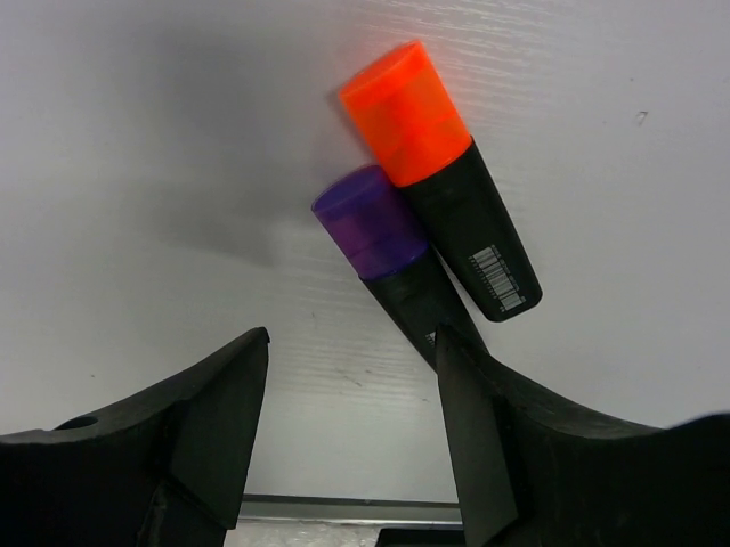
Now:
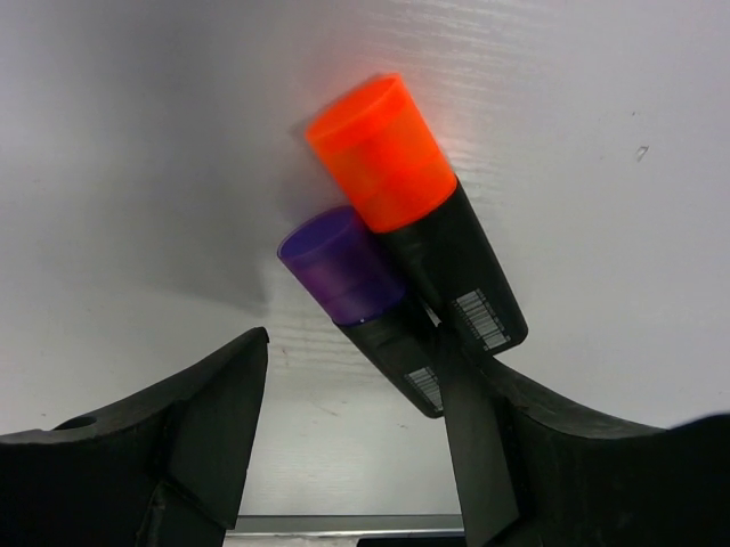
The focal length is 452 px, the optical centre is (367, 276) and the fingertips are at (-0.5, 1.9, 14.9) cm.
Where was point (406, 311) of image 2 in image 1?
[427, 267]
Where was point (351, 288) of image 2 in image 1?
[376, 241]
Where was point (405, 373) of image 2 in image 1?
[427, 333]
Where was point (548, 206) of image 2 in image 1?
[556, 170]
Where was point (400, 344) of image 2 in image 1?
[422, 301]
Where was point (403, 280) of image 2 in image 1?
[424, 235]
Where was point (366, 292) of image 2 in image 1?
[390, 245]
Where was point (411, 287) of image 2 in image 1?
[431, 242]
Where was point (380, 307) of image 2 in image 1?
[403, 261]
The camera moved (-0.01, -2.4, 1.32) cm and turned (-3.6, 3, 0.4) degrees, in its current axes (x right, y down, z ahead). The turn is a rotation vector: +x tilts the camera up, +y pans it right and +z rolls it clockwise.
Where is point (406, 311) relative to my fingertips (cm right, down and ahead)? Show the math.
In image 1: (427, 267)
Lens distortion: small
With the camera's turn undone = (427, 267) rotated by (3.6, -3, -0.4) degrees = (403, 238)
Shift in y = 238 - 311 = -73 px
Pixels from centre = 238 - 276 = -38 px
Depth = (focal length × move down - pixels from centre × move ahead) / shift = (452 × (-2.4) - (-38) × 1.32) / (-73) = (-1084.8 - (-50.16)) / (-73) = -1034.64 / (-73) = 14.2 cm
Right of the camera = (x - centre x) × depth / focal length = (406 - 367) × 14.2 / 452 = 1.2 cm
Down from the camera = (y - centre y) × depth / focal length = (311 - 276) × 14.2 / 452 = 1.1 cm
Offset = (right, down, depth) - fingertips = (1.2, 1.1, 14.2) - (-0.5, 1.9, 14.9) = (1.7, -0.8, -0.7) cm
Is that point where the fingertips would close? maybe
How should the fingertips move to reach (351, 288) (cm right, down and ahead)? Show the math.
In image 1: (376, 241)
Lens distortion: small
With the camera's turn undone = (376, 241) rotated by (3.6, -3, -0.4) degrees = (352, 212)
Shift in y = 212 - 288 = -76 px
Pixels from centre = 212 - 276 = -64 px
Depth = (focal length × move down - pixels from centre × move ahead) / shift = (452 × (-2.4) - (-64) × 1.32) / (-76) = (-1084.8 - (-84.48)) / (-76) = -1000.32 / (-76) = 13.2 cm
Right of the camera = (x - centre x) × depth / focal length = (351 - 367) × 13.2 / 452 = -0.5 cm
Down from the camera = (y - centre y) × depth / focal length = (288 - 276) × 13.2 / 452 = 0.4 cm
Offset = (right, down, depth) - fingertips = (-0.5, 0.4, 13.2) - (-0.5, 1.9, 14.9) = (0.0, -1.5, -1.7) cm
Is that point where the fingertips would close? no
